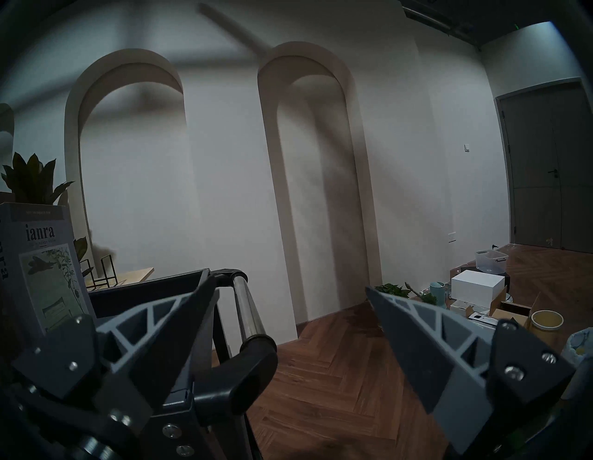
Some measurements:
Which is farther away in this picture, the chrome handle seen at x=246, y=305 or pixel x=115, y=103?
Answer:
pixel x=115, y=103
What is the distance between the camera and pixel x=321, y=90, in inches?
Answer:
approx. 71.0 in
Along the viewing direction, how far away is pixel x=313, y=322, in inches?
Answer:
approx. 71.8 in
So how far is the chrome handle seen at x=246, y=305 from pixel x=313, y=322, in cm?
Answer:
approx. 169.2 cm
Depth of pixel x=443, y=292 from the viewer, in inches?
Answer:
approx. 62.3 in
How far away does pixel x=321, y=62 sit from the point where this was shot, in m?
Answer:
approx. 1.759 m
